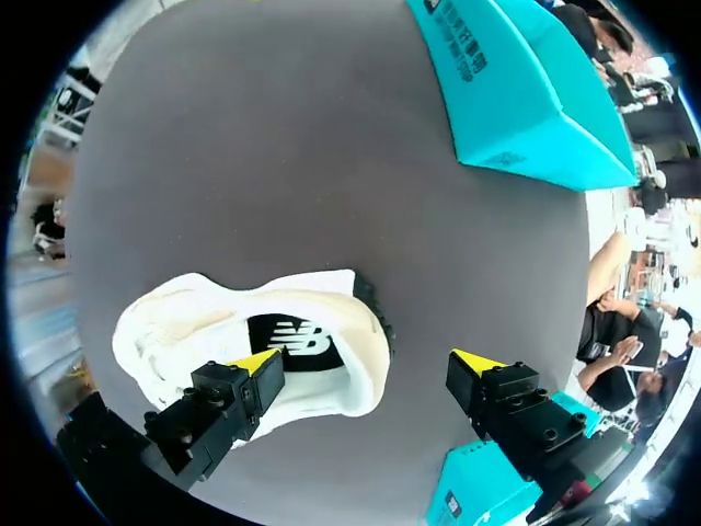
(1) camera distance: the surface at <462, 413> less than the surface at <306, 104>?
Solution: No.
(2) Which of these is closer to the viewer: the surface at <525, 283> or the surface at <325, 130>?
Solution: The surface at <325, 130>.
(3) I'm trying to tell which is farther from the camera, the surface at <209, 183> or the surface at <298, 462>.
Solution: The surface at <298, 462>.
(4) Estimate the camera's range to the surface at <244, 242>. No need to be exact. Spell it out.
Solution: Nineteen centimetres.
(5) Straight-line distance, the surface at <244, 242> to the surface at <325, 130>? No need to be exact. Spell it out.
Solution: Thirteen centimetres.
